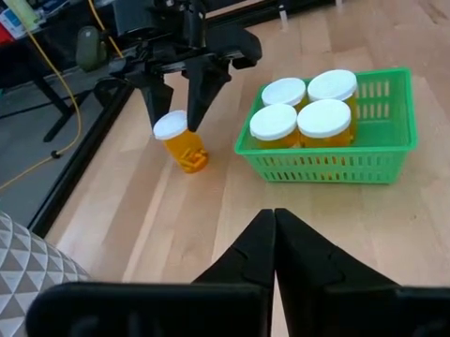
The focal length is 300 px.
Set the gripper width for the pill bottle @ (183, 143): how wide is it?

roughly 3.6 cm

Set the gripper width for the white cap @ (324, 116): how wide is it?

roughly 4.4 cm

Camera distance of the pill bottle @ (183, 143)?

roughly 34.9 cm

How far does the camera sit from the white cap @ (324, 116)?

roughly 26.2 cm

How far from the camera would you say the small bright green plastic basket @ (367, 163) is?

roughly 25.2 cm

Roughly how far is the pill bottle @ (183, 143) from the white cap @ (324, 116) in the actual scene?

roughly 16.4 cm

